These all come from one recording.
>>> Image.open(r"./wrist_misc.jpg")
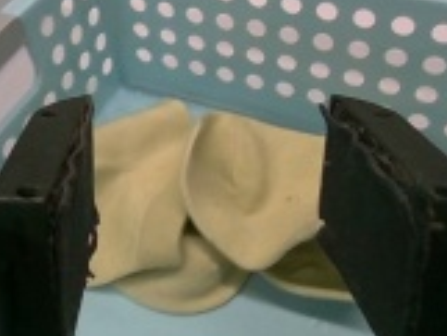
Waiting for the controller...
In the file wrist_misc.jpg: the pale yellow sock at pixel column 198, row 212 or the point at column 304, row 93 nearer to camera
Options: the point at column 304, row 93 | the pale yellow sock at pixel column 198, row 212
the pale yellow sock at pixel column 198, row 212
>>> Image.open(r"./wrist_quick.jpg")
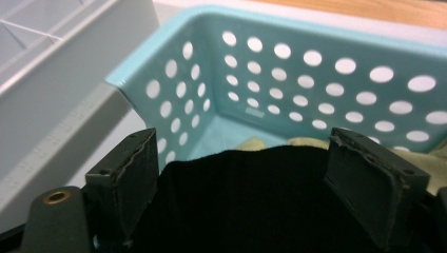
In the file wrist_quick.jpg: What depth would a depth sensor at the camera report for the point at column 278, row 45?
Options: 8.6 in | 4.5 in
4.5 in
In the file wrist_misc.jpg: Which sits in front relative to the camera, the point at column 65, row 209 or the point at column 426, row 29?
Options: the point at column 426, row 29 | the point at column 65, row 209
the point at column 65, row 209
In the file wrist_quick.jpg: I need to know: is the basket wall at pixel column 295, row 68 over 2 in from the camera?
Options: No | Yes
Yes
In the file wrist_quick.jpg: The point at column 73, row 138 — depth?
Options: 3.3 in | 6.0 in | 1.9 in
3.3 in
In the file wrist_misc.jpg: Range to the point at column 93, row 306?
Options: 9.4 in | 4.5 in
9.4 in
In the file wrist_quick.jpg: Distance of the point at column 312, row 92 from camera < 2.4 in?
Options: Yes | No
No
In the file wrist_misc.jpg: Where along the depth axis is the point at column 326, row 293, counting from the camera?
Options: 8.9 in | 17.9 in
8.9 in
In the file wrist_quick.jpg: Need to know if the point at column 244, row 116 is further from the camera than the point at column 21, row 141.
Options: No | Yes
Yes
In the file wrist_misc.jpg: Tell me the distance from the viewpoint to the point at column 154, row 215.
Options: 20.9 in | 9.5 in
9.5 in
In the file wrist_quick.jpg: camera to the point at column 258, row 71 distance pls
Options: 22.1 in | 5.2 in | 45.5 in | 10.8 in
5.2 in
